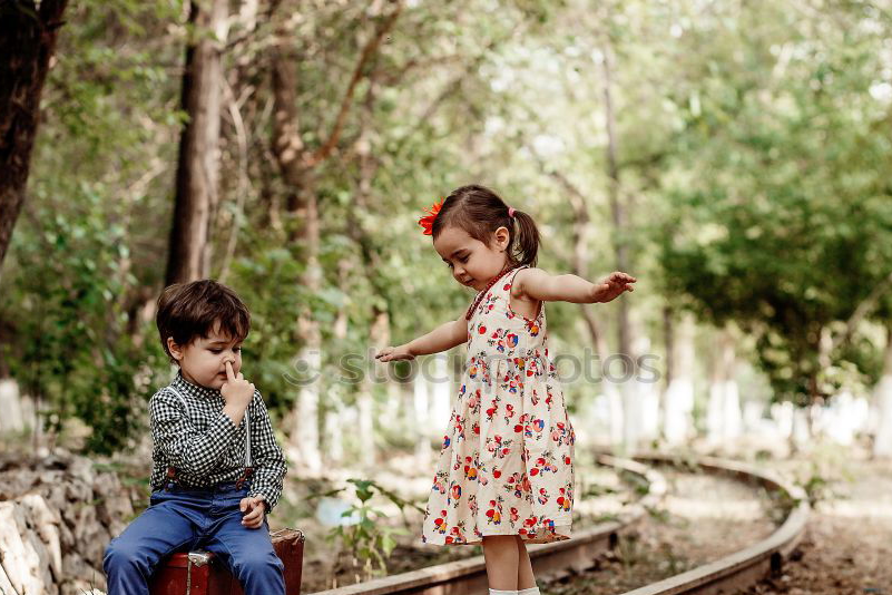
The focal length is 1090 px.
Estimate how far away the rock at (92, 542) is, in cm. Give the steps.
Endpoints: (90, 505), (90, 568)
True size ≈ 37.3 cm
Apparent size = 568 - 505 = 63 px
Depth = focal length * true size / apparent size = 1090 * 37.3 / 63 = 645.3 cm
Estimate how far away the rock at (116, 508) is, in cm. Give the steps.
Endpoints: (101, 476), (118, 534)
True size ≈ 38.5 cm
Apparent size = sqrt((118 - 101)^2 + (534 - 476)^2) = 60 px
Depth = focal length * true size / apparent size = 1090 * 38.5 / 60 = 699.4 cm
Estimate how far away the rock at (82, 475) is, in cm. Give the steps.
Endpoints: (82, 456), (82, 487)
True size ≈ 19.6 cm
Apparent size = 487 - 456 = 31 px
Depth = focal length * true size / apparent size = 1090 * 19.6 / 31 = 689.2 cm
